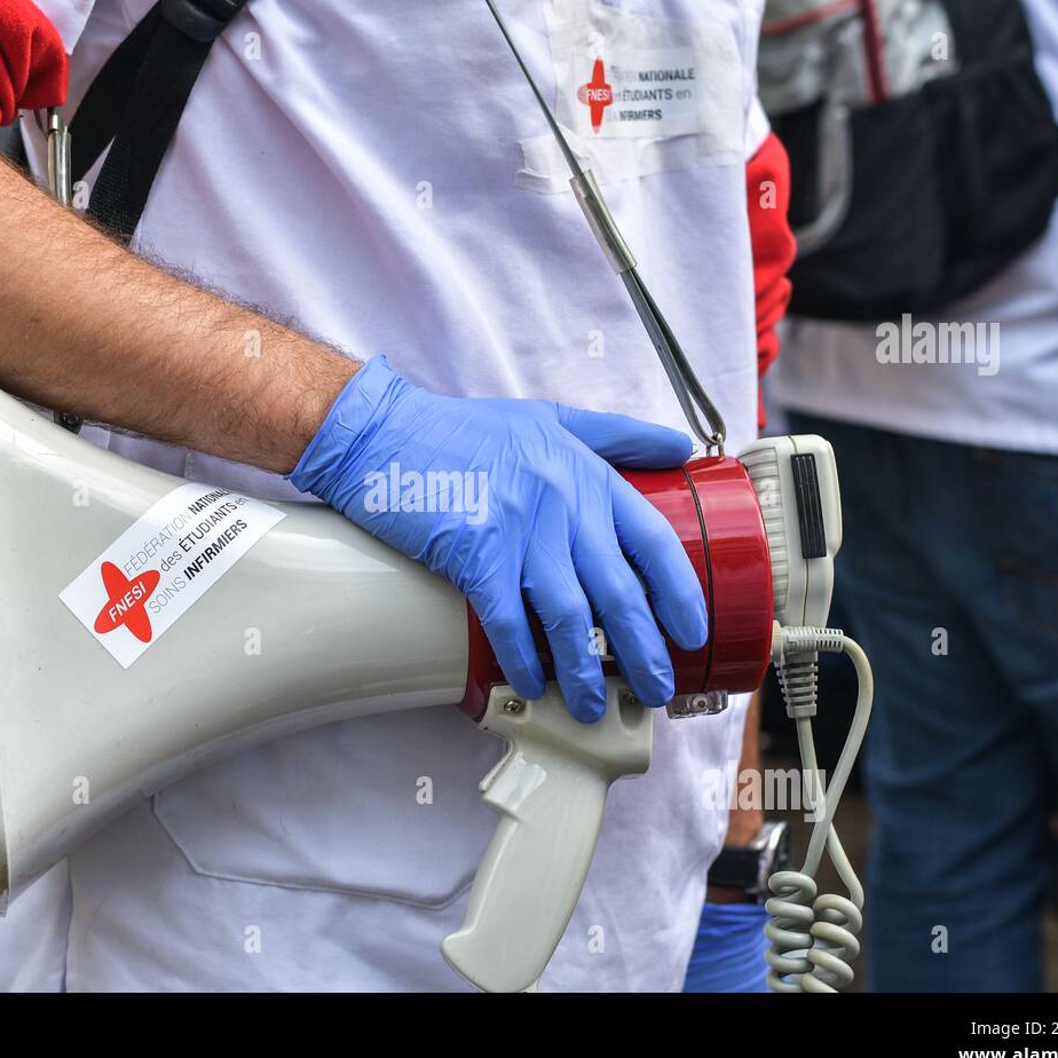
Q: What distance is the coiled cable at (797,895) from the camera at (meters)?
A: Its depth is about 0.987 meters.
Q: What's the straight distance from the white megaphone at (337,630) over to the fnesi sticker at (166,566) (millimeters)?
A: ~73 millimeters
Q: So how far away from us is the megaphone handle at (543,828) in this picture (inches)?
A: I'd estimate 35.3 inches.
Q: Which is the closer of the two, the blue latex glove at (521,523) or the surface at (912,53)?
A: The blue latex glove at (521,523), it seems.
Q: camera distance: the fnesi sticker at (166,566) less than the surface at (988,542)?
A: Yes.
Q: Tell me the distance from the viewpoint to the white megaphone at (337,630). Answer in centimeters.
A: It's 86.6 centimeters away.
